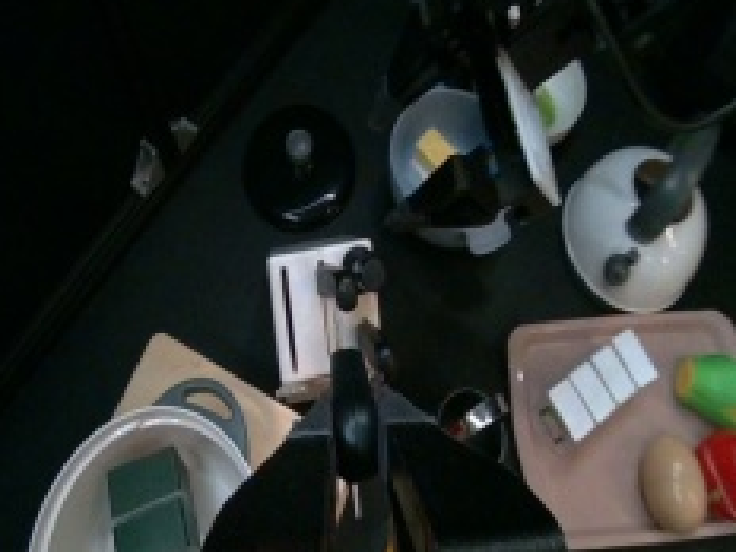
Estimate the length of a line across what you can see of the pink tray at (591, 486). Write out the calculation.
True span ≈ 15.7 cm
Edges: (516, 437), (709, 425)
Apparent span = √((709 - 516)² + (437 - 425)²) = 193 px
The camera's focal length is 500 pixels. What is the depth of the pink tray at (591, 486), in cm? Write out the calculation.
Distance from the camera = focal length · true span / apparent span = 500 · 15.7 / 193 = 40.7 cm
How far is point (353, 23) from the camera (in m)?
0.525
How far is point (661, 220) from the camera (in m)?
0.361
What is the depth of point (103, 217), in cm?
42.8
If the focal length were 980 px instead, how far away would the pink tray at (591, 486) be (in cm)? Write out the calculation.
Distance from the camera = focal length · true span / apparent span = 980 · 15.7 / 193 = 79.7 cm
